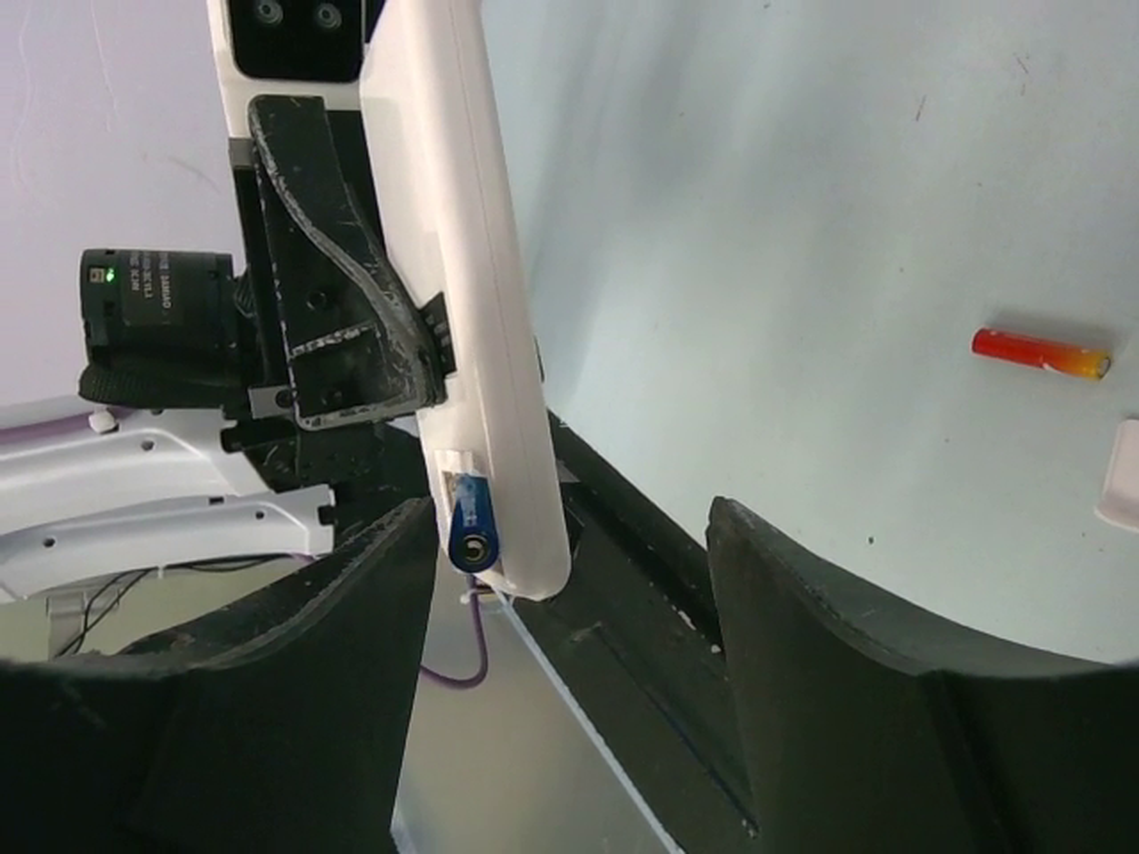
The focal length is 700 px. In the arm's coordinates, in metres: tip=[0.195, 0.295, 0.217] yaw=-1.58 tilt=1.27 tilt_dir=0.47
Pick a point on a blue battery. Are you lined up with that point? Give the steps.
Blue battery: at (470, 534)
Where the gripper would land, going straight down: (571, 510)
Error right in the image ≈ -0.006 m
Error up in the image ≈ -0.005 m
Image right, in the arm's axes = (cos(yaw), sin(yaw)) = (cos(-1.58), sin(-1.58)) = (-0.009, -1.000)
Image up, in the arm's axes = (-sin(yaw), cos(yaw)) = (1.000, -0.009)
Move = error right × image right + error up × image up = -0.006 × (-0.009, -1.000) + (-0.005) × (1.000, -0.009) = (-0.005, 0.006) m
New position = tip + move = (0.195, 0.295) + (-0.005, 0.006) = (0.190, 0.301) m
Length of the move = √((-0.005)² + 0.006²) = 0.008 m
Lined up (within 0.02 m)? 0.008 < 0.02, so yes
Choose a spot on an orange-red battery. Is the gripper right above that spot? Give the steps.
Orange-red battery: at (1042, 353)
Where the gripper would land, going straight down: (571, 510)
Error right in the image ≈ 0.018 m
Error up in the image ≈ 0.055 m
Image right, in the arm's axes = (cos(yaw), sin(yaw)) = (cos(-1.58), sin(-1.58)) = (-0.009, -1.000)
Image up, in the arm's axes = (-sin(yaw), cos(yaw)) = (1.000, -0.009)
Move = error right × image right + error up × image up = 0.018 × (-0.009, -1.000) + 0.055 × (1.000, -0.009) = (0.055, -0.018) m
New position = tip + move = (0.195, 0.295) + (0.055, -0.018) = (0.250, 0.277) m
Length of the move = √(0.055² + (-0.018)²) = 0.058 m
Lined up (within 0.02 m)? 0.058 ≥ 0.02, so no
